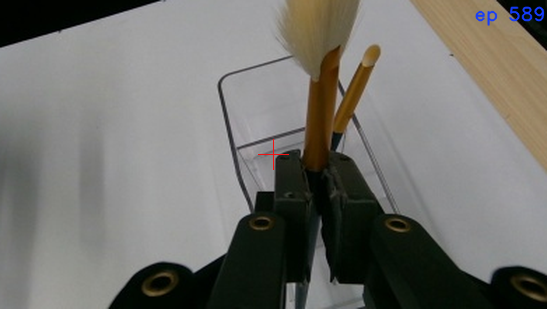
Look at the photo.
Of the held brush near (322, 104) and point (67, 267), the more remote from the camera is point (67, 267).
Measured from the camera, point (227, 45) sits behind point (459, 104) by 61 millimeters.
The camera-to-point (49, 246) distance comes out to 247 millimeters.
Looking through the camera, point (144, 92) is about 304 millimeters away.
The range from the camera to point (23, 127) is 304 millimeters.
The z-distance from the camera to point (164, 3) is 357 millimeters.
